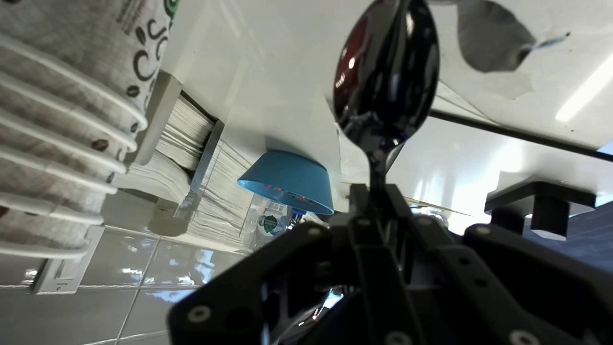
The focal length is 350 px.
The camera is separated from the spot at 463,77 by 25 cm.
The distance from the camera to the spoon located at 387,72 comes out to 14 cm.
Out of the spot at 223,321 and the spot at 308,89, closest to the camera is the spot at 223,321.
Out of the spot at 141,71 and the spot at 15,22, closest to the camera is the spot at 15,22.
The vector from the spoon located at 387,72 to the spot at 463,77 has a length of 13 cm.
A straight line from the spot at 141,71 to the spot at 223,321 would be 12 cm long.
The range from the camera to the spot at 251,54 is 31 cm.
